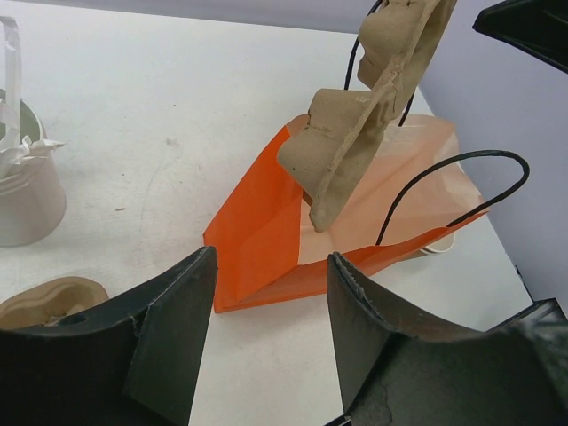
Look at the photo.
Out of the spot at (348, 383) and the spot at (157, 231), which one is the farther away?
the spot at (157, 231)

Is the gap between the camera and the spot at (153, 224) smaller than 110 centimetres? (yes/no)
yes

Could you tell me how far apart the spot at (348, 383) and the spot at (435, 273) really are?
59.0 centimetres

